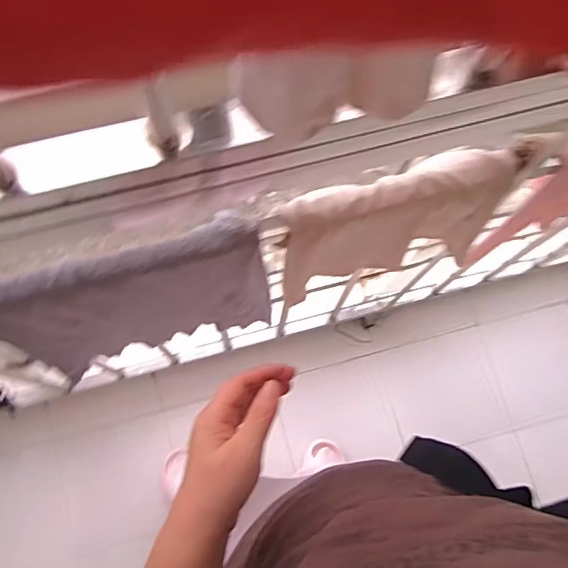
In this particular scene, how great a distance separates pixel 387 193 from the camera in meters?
0.60

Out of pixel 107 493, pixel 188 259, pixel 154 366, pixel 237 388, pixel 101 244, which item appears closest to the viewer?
pixel 237 388

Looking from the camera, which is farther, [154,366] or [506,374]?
[506,374]

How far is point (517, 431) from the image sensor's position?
142.2 centimetres

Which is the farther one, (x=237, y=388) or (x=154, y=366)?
(x=154, y=366)

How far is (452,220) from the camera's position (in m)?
0.71

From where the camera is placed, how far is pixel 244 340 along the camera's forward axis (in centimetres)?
123.9

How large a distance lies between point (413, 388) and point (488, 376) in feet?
0.69

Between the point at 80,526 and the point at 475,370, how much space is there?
3.882ft

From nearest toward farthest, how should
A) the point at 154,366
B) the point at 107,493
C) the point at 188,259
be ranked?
the point at 188,259, the point at 154,366, the point at 107,493

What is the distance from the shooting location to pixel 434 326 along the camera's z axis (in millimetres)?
1464

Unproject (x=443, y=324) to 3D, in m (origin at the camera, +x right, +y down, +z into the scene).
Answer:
(0.445, 0.119, 1.469)

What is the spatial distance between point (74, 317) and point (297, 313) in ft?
2.19

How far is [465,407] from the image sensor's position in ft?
4.75

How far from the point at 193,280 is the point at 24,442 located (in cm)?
97.1

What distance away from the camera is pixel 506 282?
1.47 metres

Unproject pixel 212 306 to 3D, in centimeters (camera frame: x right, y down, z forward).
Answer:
(-10.9, 3.6, 78.2)

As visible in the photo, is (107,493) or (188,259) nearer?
(188,259)

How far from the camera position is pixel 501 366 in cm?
146.3

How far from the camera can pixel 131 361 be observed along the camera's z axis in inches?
46.78

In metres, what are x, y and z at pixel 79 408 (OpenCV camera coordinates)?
(-0.554, 0.337, 1.347)

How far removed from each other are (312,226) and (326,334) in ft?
2.78

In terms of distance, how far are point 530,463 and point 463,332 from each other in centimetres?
39.6
